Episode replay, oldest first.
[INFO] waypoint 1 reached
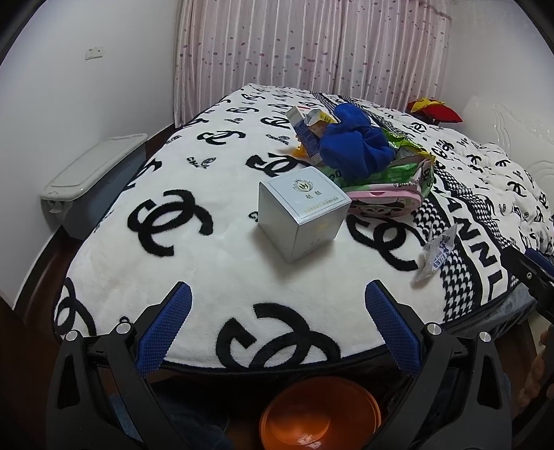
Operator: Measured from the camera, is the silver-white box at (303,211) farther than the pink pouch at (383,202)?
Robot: No.
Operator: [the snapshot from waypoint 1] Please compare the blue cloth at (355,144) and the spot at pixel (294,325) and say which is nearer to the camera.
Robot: The spot at pixel (294,325) is closer to the camera.
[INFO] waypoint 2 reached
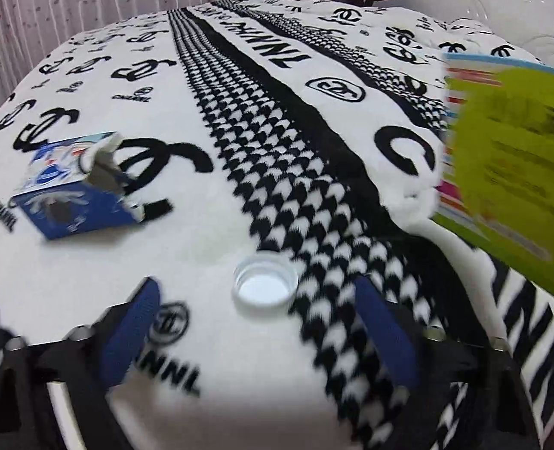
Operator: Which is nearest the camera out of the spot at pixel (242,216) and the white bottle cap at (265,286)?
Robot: Should be the white bottle cap at (265,286).
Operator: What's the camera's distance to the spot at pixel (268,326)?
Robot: Roughly 12.1cm from the viewpoint.
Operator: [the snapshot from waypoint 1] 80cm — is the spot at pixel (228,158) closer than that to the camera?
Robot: Yes.
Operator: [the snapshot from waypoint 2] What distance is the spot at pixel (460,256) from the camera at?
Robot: About 14.2cm.
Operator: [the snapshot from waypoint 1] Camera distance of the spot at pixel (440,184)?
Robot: I'd estimate 42.3cm.
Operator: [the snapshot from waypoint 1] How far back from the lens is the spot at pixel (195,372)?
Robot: It's about 16.7cm away.
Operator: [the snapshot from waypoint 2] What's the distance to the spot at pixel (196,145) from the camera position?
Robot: I'd say 20.3cm.
